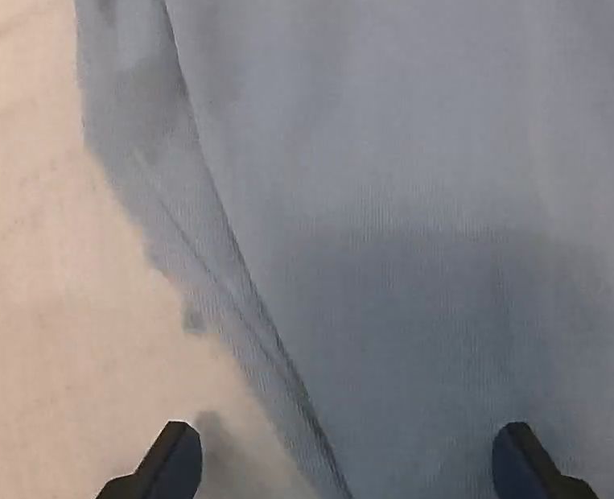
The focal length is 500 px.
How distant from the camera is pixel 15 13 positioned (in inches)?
7.08

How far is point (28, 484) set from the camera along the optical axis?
0.127 metres

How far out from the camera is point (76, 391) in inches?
5.37

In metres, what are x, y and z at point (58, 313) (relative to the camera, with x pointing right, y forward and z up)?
(-0.080, 0.144, -0.019)

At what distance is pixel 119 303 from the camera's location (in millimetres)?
145

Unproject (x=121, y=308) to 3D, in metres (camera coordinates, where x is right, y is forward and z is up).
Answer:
(-0.057, 0.144, -0.017)

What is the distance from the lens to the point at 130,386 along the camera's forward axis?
0.451 feet

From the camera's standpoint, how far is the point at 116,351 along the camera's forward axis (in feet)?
0.461

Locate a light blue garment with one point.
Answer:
(389, 140)

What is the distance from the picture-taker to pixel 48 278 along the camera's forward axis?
14.7cm

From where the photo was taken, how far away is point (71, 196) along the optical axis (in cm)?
15.3

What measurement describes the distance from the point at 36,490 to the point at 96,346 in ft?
0.171
